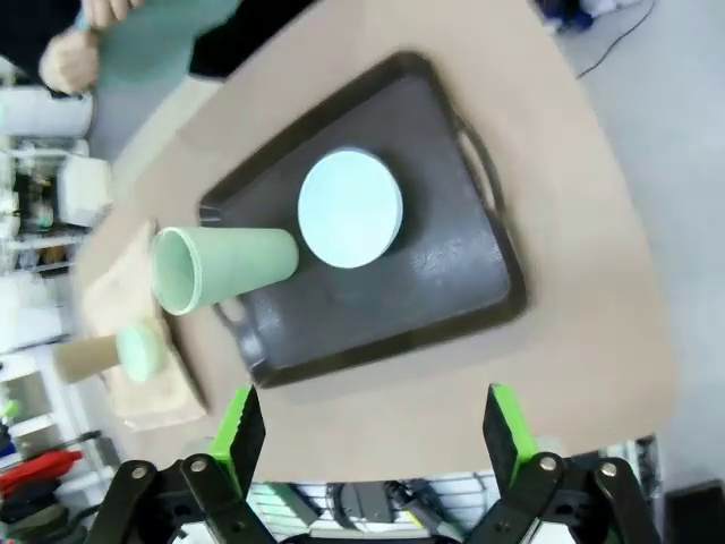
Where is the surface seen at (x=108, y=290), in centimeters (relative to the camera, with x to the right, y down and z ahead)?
(-57.7, 2.1, 78.9)

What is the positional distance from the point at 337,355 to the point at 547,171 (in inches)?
12.37

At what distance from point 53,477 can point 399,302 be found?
4.37 meters

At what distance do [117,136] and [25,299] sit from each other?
229.1 centimetres

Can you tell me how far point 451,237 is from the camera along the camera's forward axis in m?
0.40

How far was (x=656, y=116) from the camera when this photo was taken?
0.94m

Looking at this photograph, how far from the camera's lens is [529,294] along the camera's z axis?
1.221 ft

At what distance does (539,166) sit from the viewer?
1.143ft

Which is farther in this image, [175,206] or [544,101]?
[175,206]

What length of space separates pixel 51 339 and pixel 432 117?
14.332ft

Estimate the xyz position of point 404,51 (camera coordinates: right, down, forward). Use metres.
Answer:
(0.037, -0.228, 0.365)

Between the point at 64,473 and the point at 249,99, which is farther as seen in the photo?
the point at 64,473

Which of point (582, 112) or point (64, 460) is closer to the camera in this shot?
point (582, 112)

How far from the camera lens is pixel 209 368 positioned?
2.103 feet

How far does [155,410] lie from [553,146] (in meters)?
0.82

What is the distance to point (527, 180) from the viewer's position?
0.36 metres

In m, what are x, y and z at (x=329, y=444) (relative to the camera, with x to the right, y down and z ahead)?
(-0.053, 0.223, 0.530)

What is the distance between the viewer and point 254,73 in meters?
0.50

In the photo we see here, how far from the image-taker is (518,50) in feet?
1.10

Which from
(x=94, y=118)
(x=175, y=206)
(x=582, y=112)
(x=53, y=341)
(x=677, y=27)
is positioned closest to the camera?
(x=582, y=112)

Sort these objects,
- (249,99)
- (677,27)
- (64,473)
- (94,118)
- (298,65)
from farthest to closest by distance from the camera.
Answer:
(64,473) → (94,118) → (677,27) → (249,99) → (298,65)

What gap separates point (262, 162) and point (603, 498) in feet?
1.64

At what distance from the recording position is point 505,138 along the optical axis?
359mm
